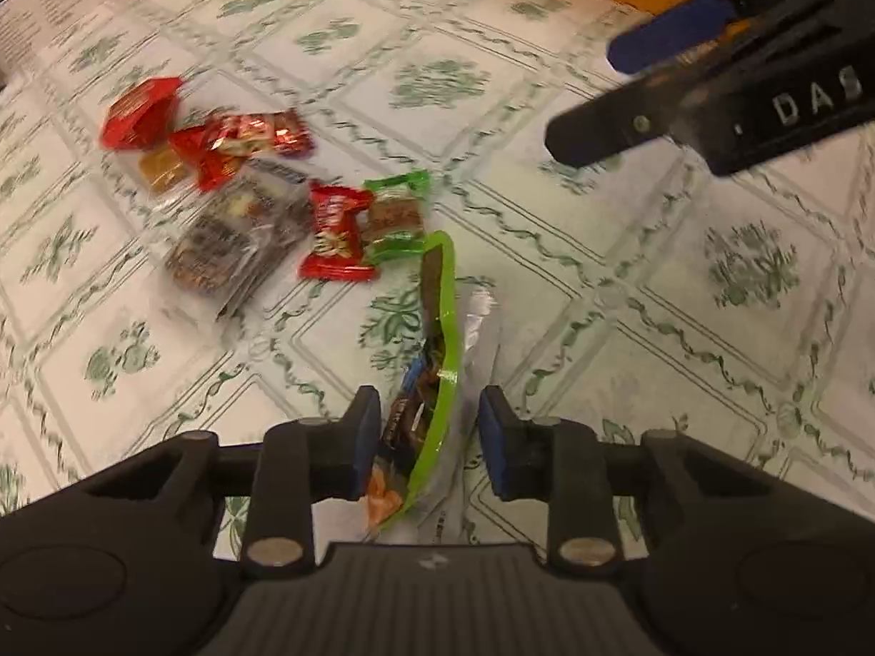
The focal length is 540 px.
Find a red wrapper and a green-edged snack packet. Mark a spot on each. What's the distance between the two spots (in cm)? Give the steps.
Red wrapper: at (336, 255), depth ≈ 20.6 cm
Green-edged snack packet: at (396, 229), depth ≈ 20.5 cm
Gap across the image ≈ 2.5 cm
Depth gap = 20.6 - 20.5 = 0.1 cm
Total distance = √(gap across the image² + depth gap²) = √(2.5² + 0.1²) = 2.5 cm
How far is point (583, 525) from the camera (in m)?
0.066
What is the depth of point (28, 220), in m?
0.247
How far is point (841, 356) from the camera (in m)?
0.172
